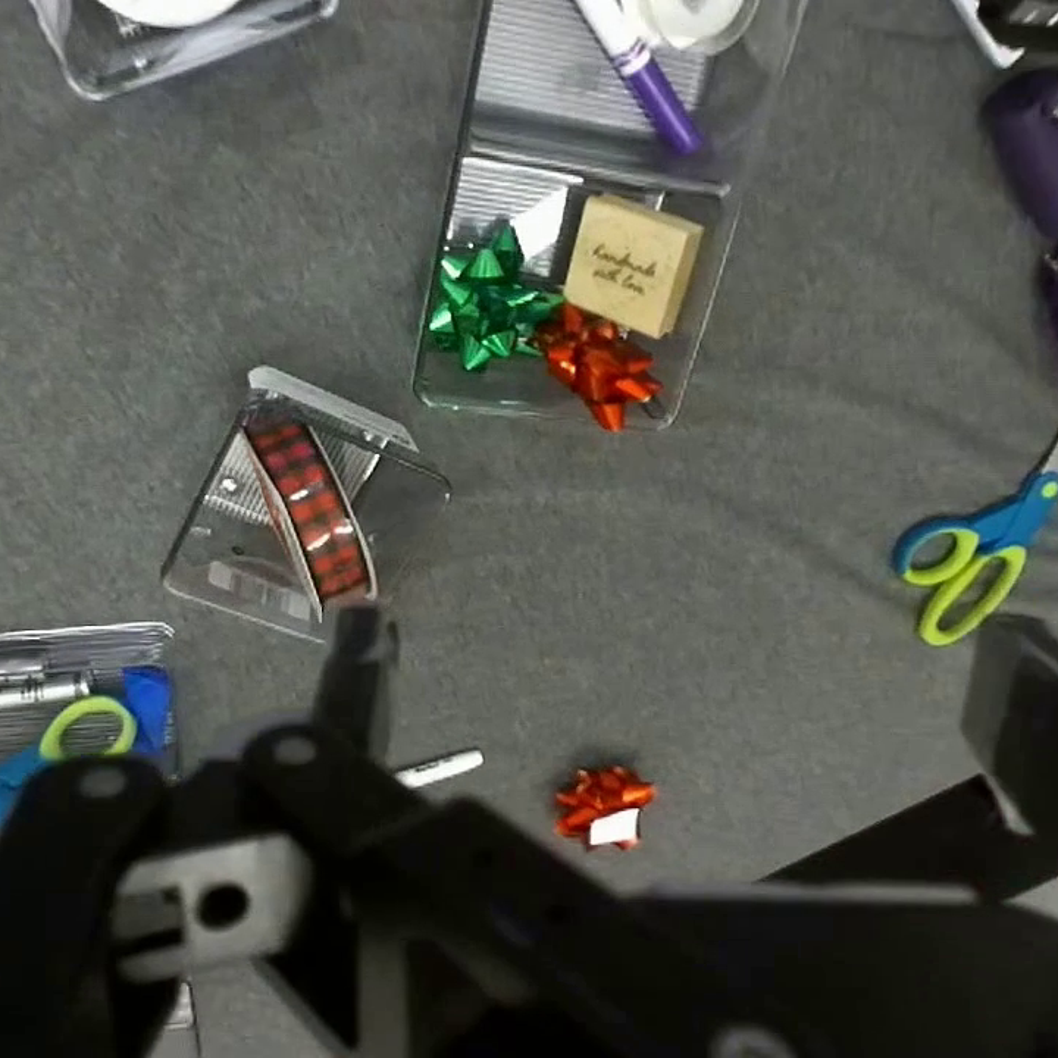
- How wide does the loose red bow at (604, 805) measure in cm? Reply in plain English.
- I'd put it at 5.4 cm.
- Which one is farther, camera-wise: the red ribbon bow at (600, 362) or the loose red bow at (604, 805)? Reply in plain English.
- The loose red bow is the more distant one.
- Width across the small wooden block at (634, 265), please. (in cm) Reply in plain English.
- I'd estimate 5.8 cm.
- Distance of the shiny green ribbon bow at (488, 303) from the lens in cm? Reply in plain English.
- It's 50.8 cm away.
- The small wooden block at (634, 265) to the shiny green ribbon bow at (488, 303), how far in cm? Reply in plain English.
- The distance is about 7.0 cm.
